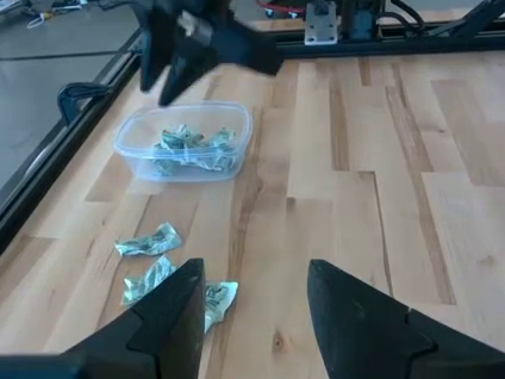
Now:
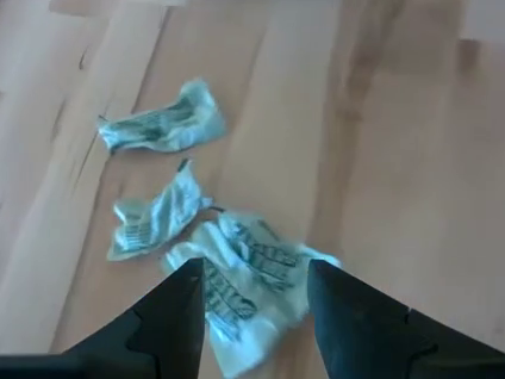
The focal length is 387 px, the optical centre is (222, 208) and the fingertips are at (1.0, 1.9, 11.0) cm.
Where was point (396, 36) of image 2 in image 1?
[259, 198]
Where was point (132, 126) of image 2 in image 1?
[134, 243]
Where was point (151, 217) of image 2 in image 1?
[144, 280]
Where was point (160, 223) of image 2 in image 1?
[149, 281]
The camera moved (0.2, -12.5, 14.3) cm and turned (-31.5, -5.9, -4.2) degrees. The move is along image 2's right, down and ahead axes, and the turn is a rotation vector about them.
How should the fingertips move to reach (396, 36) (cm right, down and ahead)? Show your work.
Match in image 1: (259, 198)
Lens distortion: small
Without the rotation = (259, 198) rotated by (31.5, 5.9, 4.2) degrees = (322, -40)
Parallax in y = -40 − 36 = -76 px
Pixels from centre = -40 − 208 = -248 px
Depth = (focal length × move down − pixels from centre × move ahead) / parallax = (387 × (-12.5) − (-248) × 14.3) / (-76) = (-4837.5 − (-3546.4)) / (-76) = -1291.1 / (-76) = 17.0 cm
Right of the camera = (x − centre x) × depth / focal length = (396 − 222) × 17.0 / 387 = 7.6 cm
Down from the camera = (y − centre y) × depth / focal length = (36 − 208) × 17.0 / 387 = -7.6 cm
Offset = (right, down, depth) − fingertips = (7.6, -7.6, 17.0) − (1.0, 1.9, 11.0) = (6.6, -9.5, 6.0) cm
Between the fingers? no
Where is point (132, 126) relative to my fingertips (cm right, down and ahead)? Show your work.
Match in image 1: (134, 243)
Lens distortion: small
Without the rotation = (134, 243) rotated by (31.5, 5.9, 4.2) degrees = (174, 12)
Parallax in y = 12 − 126 = -114 px
Pixels from centre = 12 − 208 = -196 px
Depth = (focal length × move down − pixels from centre × move ahead) / parallax = (387 × (-12.5) − (-196) × 14.3) / (-114) = (-4837.5 − (-2802.8)) / (-114) = -2034.7 / (-114) = 17.8 cm
Right of the camera = (x − centre x) × depth / focal length = (132 − 222) × 17.8 / 387 = -4.1 cm
Down from the camera = (y − centre y) × depth / focal length = (126 − 208) × 17.8 / 387 = -3.8 cm
Offset = (right, down, depth) − fingertips = (-4.1, -3.8, 17.8) − (1.0, 1.9, 11.0) = (-5.1, -5.7, 6.8) cm
Between the fingers? no
